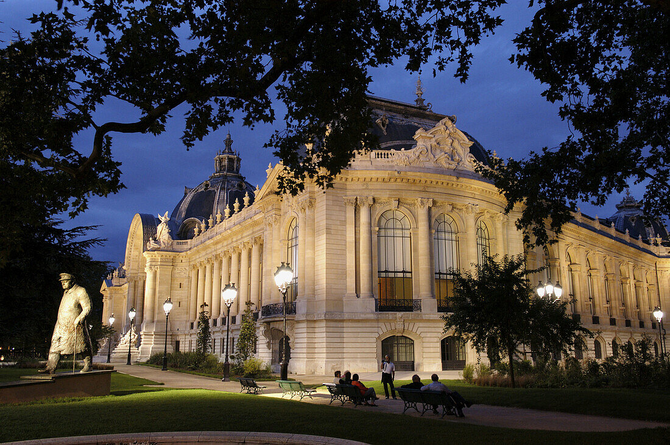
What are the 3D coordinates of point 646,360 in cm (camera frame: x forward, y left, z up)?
(2562, -1375, -607)

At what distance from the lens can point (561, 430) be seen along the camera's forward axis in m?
12.5

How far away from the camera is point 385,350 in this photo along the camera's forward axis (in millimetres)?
35688

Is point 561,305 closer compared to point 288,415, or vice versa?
point 288,415

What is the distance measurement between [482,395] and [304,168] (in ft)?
35.6

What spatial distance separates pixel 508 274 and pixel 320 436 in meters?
14.1

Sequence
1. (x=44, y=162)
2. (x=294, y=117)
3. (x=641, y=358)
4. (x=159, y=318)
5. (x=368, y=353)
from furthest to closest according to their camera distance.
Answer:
(x=159, y=318) > (x=368, y=353) > (x=641, y=358) > (x=294, y=117) > (x=44, y=162)

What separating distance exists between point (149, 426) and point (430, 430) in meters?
5.90

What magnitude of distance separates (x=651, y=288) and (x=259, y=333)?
55.0 metres

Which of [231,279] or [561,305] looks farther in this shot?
[231,279]

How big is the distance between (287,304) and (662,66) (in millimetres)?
27379

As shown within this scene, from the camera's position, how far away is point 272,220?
43.0 meters

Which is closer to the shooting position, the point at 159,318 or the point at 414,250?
the point at 414,250

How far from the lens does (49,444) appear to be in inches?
390

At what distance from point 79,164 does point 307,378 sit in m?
23.5

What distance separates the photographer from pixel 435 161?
126 feet

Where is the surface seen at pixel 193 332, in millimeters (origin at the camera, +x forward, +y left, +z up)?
(66375, 16183, -12529)

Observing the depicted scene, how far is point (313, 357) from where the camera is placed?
35312mm

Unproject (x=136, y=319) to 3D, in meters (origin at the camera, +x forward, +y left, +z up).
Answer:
(78.25, 26.79, -13.05)

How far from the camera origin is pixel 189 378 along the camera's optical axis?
33.6m

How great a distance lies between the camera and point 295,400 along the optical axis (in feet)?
65.4

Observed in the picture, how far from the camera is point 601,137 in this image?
16.2 meters

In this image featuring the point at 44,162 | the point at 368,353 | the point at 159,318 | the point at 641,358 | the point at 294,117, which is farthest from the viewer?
the point at 159,318
